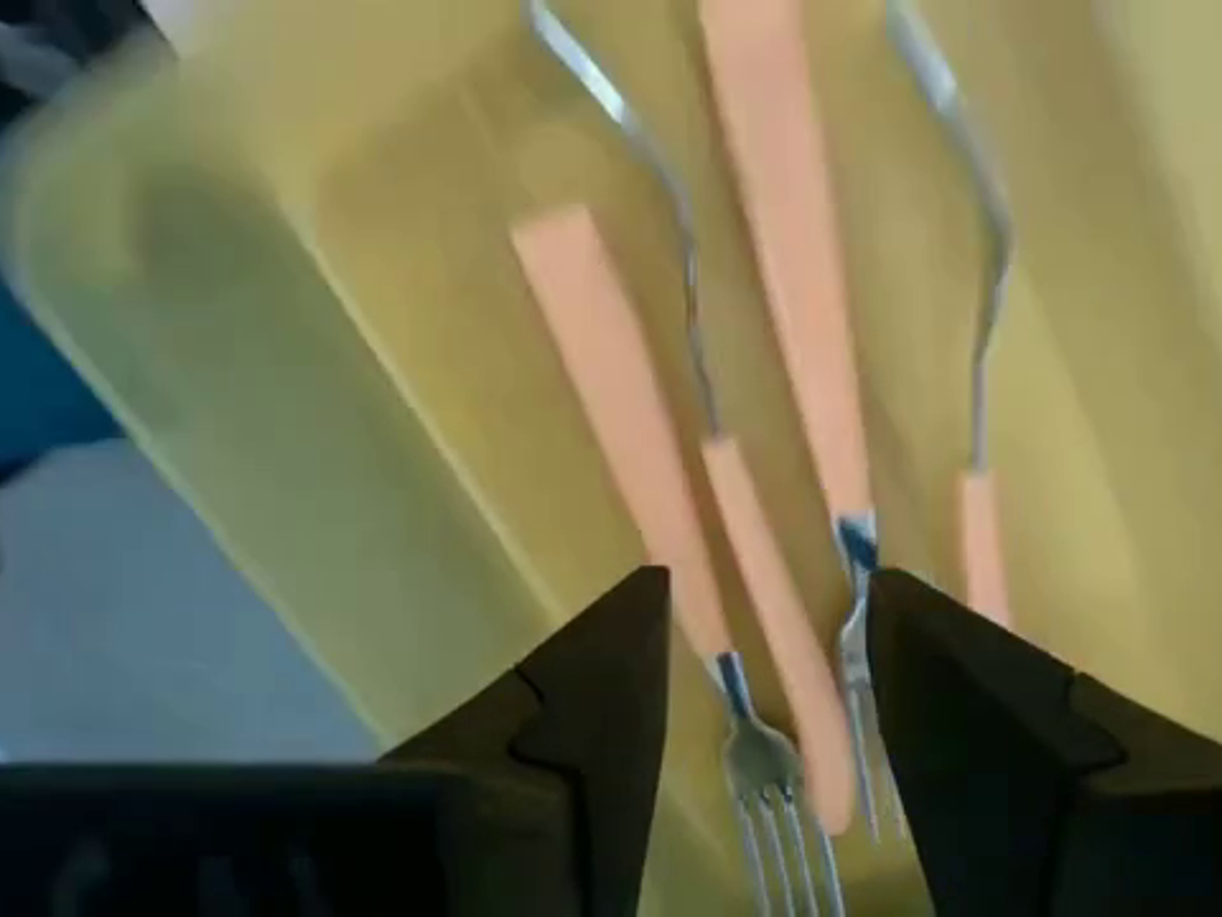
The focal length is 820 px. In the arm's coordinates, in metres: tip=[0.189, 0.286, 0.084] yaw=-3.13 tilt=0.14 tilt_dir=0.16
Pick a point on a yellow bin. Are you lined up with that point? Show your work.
Yellow bin: at (250, 332)
Spot straight below the gripper: (782, 407)
Offset right in the image ≈ -0.124 m
Offset up in the image ≈ 0.014 m
Image right, in the arm's axes = (cos(yaw), sin(yaw)) = (cos(-3.13), sin(-3.13)) = (-1.000, -0.012)
Image up, in the arm's axes = (-sin(yaw), cos(yaw)) = (0.012, -1.000)
Move = offset right × image right + offset up × image up = -0.124 × (-1.000, -0.012) + 0.014 × (0.012, -1.000) = (0.124, -0.013) m
Goal = tip + move = (0.189, 0.286) + (0.124, -0.013) = (0.313, 0.273) m
Distance to move = √(0.124² + (-0.013)²) = 0.125 m
Lined up (within 0.02 m)? 0.125 ≥ 0.02, so no
